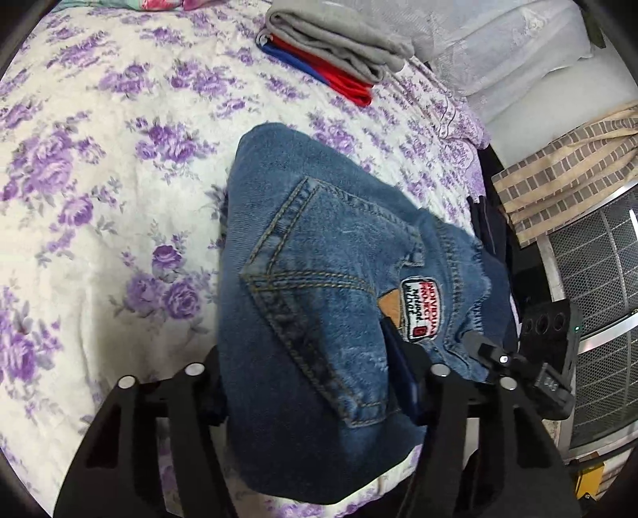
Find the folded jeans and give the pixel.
[319, 287]

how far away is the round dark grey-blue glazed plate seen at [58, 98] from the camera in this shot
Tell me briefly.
I don't see a round dark grey-blue glazed plate.

